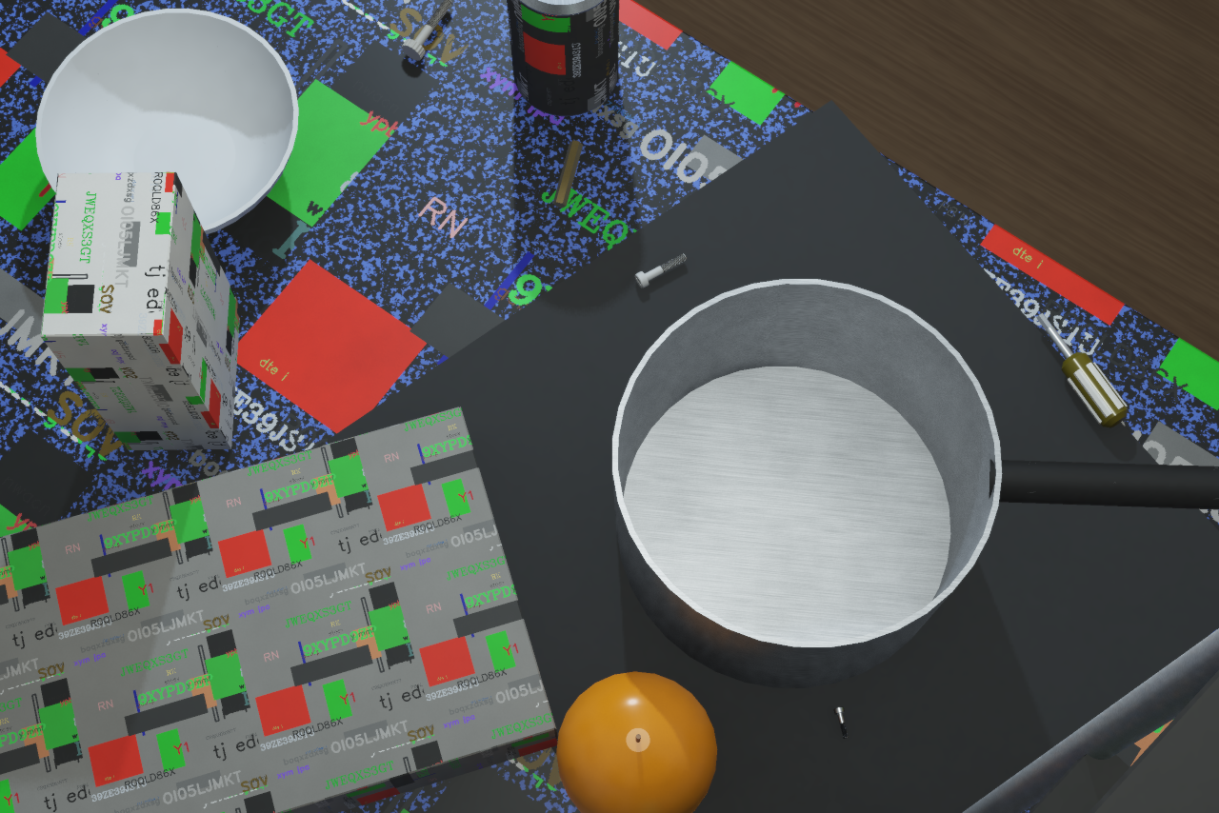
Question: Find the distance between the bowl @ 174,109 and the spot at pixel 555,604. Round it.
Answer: 40 centimeters

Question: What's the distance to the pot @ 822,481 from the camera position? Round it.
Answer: 103 centimeters

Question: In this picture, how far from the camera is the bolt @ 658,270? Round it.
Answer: 107 centimeters

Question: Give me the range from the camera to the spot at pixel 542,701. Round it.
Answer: 94 centimeters

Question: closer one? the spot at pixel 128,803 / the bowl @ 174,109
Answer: The spot at pixel 128,803

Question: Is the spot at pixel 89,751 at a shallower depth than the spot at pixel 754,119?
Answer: Yes

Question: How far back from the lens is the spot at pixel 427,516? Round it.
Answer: 97 centimeters

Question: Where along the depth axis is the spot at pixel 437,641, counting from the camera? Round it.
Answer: 95 centimeters

